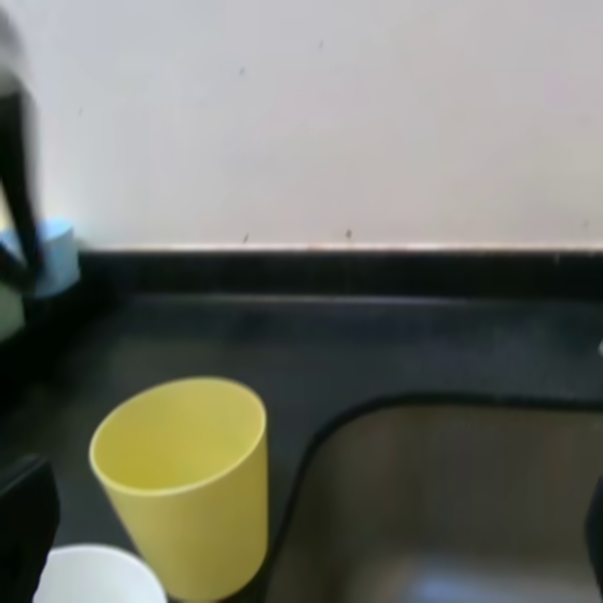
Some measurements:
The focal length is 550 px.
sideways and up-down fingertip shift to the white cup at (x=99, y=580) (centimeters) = left: 8, down: 10
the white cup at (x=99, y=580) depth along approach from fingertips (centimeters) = 5
